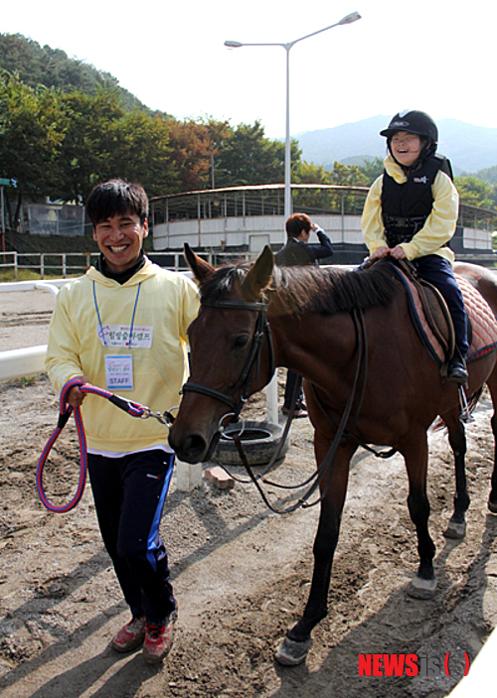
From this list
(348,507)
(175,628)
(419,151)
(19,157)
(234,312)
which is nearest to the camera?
(234,312)

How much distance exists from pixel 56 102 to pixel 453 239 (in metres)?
33.3

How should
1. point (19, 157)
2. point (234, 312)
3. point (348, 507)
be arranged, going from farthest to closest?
point (19, 157) > point (348, 507) > point (234, 312)

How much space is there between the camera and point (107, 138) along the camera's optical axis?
39.2 m

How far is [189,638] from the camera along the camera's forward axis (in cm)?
246

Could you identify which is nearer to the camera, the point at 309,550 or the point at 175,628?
the point at 175,628

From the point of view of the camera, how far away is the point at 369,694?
6.97 ft

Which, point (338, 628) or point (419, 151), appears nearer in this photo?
point (338, 628)

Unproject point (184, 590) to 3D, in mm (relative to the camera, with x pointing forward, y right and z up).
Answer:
(2828, -360, -1357)

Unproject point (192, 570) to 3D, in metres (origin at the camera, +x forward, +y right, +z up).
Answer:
(3.00, -0.33, -1.32)

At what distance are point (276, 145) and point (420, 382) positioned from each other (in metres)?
67.1

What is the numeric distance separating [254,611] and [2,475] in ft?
7.80

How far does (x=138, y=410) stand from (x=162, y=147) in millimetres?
44149

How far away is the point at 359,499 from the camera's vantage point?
3912 millimetres

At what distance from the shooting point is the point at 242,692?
2.14m

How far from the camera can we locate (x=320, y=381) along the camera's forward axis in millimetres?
2484

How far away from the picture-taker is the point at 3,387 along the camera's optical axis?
6031 millimetres

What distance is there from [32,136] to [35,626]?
1446 inches

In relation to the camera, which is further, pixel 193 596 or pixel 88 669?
pixel 193 596

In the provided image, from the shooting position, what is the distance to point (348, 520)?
11.8ft

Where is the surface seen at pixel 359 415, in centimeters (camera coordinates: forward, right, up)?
(262, 58, -35)

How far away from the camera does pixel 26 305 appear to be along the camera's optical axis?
15.0 m

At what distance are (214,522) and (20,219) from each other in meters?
36.0
